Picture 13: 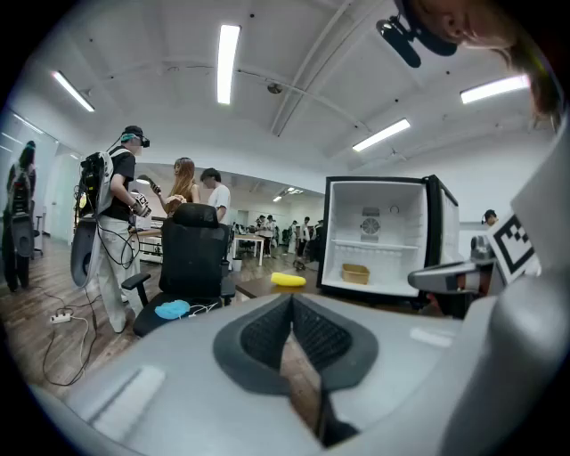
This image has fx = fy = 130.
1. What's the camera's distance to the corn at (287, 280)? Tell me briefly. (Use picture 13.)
That's 0.57 m.
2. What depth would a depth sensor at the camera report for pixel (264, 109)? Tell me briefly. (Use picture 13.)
Approximately 2.29 m.
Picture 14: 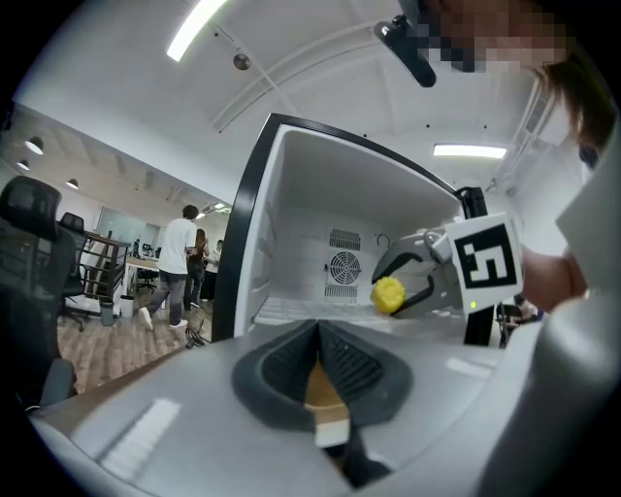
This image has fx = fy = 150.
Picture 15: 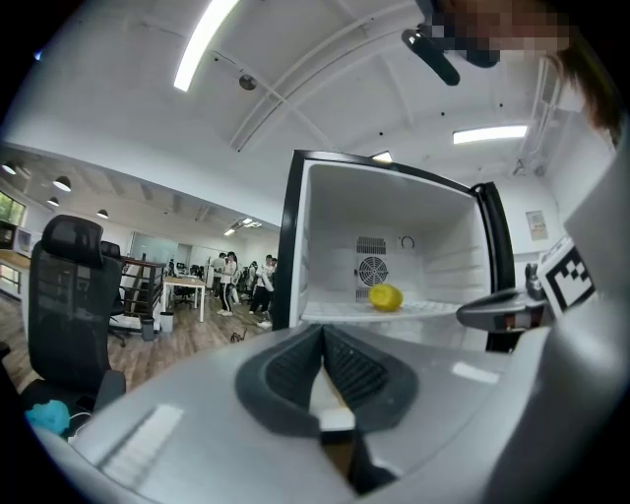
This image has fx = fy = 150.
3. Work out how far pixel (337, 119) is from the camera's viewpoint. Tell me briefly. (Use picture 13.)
That's 2.30 m.
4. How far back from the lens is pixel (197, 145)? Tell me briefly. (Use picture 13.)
The camera is 2.30 m from pixel (197, 145).
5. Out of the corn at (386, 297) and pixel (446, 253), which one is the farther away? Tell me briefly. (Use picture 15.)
Looks like pixel (446, 253).
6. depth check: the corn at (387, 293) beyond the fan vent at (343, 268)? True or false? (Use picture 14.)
false
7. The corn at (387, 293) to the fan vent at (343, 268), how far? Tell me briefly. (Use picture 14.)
Best guess: 0.18 m.
